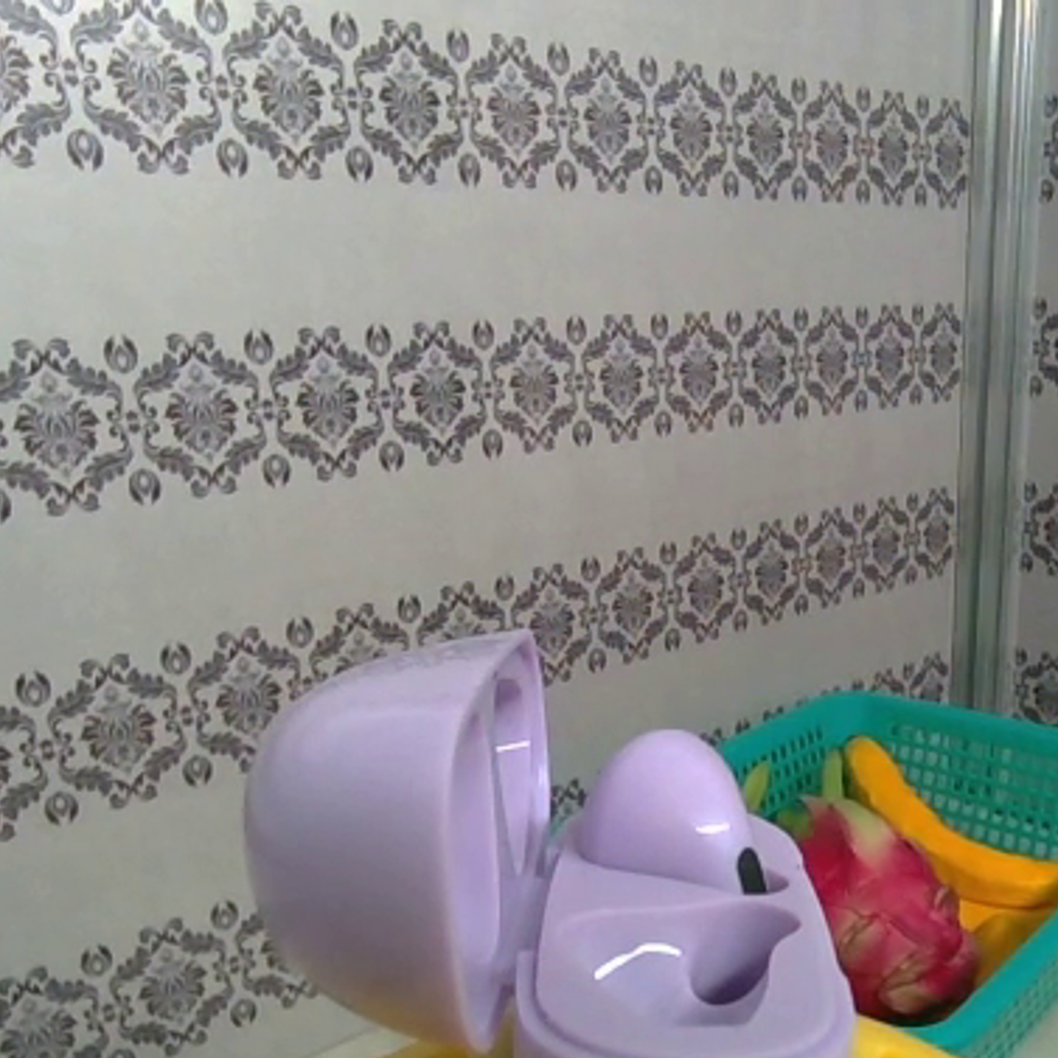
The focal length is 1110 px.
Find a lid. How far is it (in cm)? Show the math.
Position in the image: (402, 764)
Edges: (397, 658), (397, 1028)
Apparent size = 1028 - 658 = 370 px
Real size ≈ 2.4 cm
Distance = focal length * real size / apparent size = 1110 * 2.4 / 370 = 7.2 cm
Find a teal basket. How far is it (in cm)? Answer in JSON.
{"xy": [1025, 787], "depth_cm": 71.3}
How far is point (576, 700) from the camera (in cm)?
66.3
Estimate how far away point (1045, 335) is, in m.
0.807
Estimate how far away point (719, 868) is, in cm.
8.2
